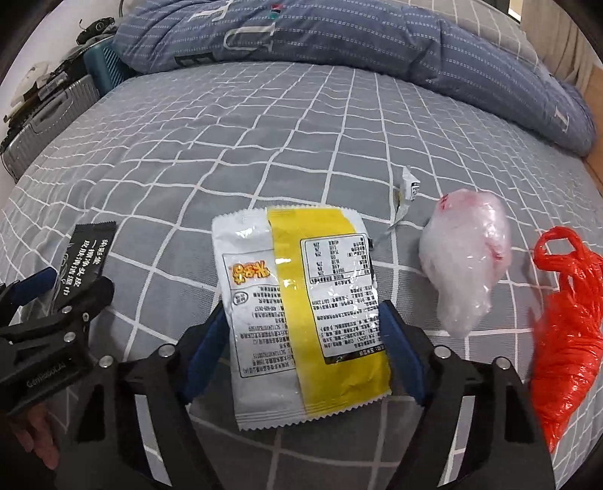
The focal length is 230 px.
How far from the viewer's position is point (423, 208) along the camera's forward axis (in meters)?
0.164

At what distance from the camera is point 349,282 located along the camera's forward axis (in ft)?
0.360

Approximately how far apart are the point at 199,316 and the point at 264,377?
5.1 centimetres

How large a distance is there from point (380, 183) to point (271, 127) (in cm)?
13.8

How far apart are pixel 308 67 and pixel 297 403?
586 millimetres

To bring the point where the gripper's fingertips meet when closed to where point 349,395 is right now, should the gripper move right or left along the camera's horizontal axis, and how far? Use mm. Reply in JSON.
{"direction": "right", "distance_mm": 18}

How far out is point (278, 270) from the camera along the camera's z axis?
107mm

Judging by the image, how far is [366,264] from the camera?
114mm

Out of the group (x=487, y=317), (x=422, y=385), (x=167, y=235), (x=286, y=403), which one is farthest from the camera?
(x=167, y=235)

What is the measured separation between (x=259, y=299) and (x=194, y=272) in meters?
0.054

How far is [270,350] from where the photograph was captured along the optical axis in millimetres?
94

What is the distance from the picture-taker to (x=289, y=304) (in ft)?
0.336

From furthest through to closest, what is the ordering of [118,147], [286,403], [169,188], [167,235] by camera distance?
[118,147]
[169,188]
[167,235]
[286,403]

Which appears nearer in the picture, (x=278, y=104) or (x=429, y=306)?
(x=429, y=306)

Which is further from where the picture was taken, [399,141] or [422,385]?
[399,141]

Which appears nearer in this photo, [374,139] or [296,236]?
[296,236]

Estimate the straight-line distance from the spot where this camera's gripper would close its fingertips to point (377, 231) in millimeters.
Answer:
67

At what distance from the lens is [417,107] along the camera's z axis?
32.3 centimetres

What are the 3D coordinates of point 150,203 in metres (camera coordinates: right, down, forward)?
(-0.127, -0.034, 0.155)

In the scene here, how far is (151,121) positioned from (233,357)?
362 millimetres

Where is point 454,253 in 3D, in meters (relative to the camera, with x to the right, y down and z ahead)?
(0.072, 0.004, 0.097)

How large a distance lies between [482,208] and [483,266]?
0.106 feet

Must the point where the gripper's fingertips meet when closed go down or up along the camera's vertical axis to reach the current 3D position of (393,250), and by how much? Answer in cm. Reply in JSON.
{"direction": "up", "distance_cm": 3.3}

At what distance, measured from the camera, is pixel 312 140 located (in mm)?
214

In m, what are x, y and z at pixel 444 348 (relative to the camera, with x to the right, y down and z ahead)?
(0.052, 0.039, 0.071)

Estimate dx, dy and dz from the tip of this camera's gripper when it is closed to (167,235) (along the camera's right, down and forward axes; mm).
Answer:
(-98, -44, 12)

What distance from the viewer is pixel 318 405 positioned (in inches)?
3.40
